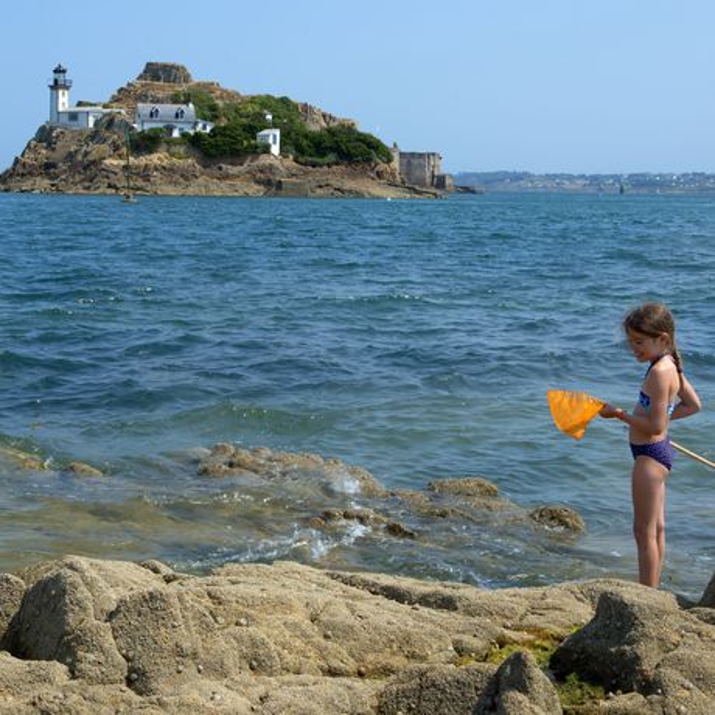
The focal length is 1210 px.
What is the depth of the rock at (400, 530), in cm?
865.6
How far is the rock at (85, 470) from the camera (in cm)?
1031.2
